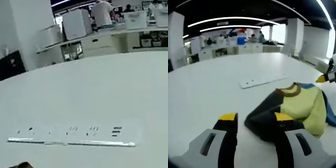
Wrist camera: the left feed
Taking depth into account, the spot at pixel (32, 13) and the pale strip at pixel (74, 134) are 2.9 meters apart.
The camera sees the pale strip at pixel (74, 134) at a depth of 0.3 meters.
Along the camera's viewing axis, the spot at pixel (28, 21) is 2.6 meters out.
